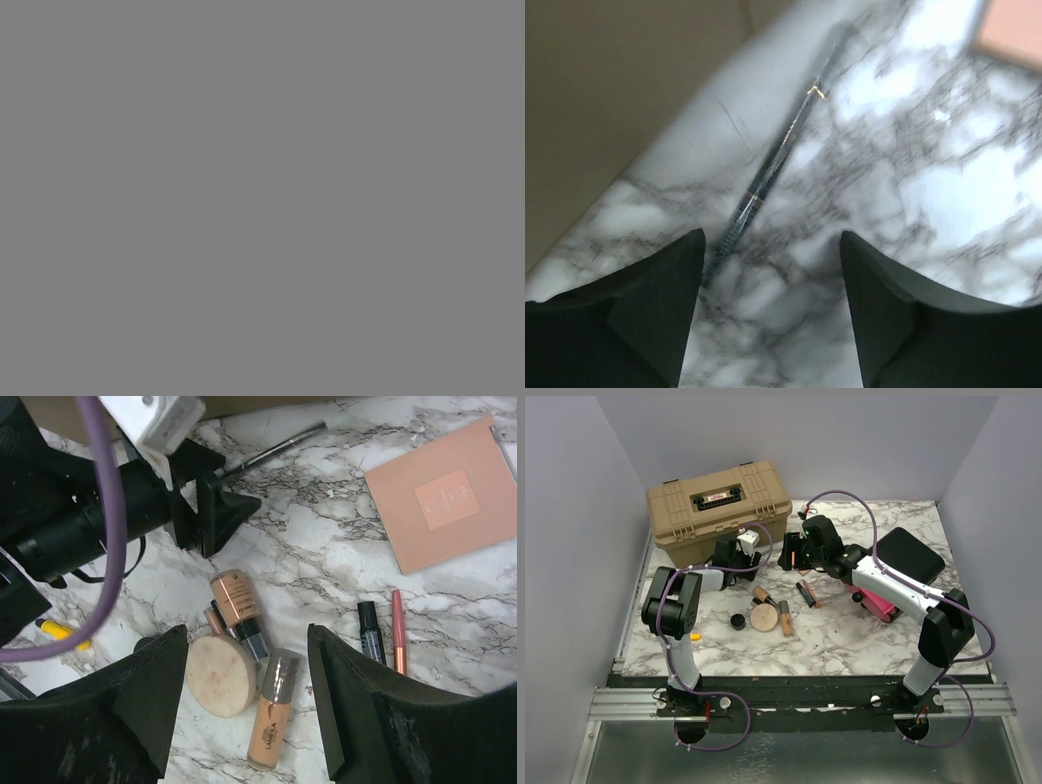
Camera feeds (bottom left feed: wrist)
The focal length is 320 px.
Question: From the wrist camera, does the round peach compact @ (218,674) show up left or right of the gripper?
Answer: The answer is left.

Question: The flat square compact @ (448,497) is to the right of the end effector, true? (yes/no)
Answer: Yes

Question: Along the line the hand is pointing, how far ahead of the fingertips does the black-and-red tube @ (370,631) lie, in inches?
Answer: Around 2.9 in forward.

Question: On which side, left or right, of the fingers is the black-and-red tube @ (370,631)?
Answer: Right.

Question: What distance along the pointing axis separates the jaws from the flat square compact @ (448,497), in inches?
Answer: 5.9 in forward.

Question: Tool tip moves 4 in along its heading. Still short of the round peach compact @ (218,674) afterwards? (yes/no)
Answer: No

